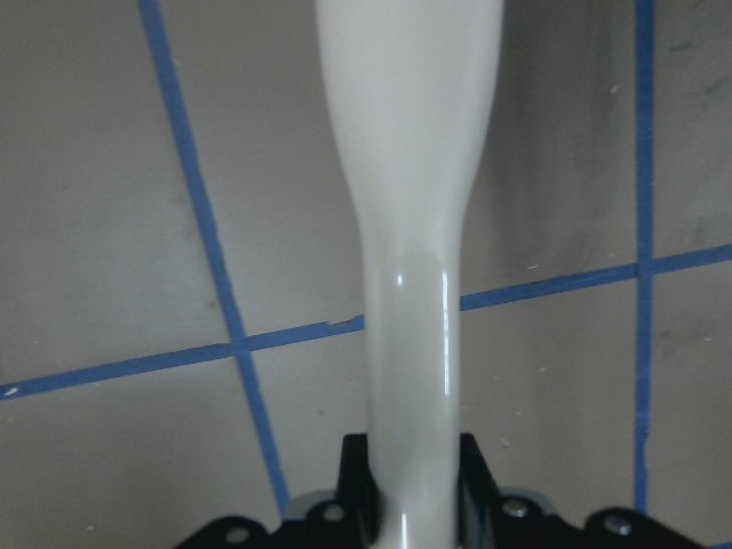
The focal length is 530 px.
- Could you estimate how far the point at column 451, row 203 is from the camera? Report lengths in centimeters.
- Approximately 12.5cm
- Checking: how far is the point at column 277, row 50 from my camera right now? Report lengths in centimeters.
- Approximately 26.4cm
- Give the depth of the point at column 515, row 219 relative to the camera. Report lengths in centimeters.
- Approximately 30.1cm
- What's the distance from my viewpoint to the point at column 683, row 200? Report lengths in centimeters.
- Approximately 30.3cm
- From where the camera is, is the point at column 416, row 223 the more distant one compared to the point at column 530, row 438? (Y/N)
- N
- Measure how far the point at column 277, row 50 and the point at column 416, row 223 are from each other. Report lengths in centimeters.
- Approximately 18.0cm
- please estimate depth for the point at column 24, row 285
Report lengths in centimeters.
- Approximately 29.8cm
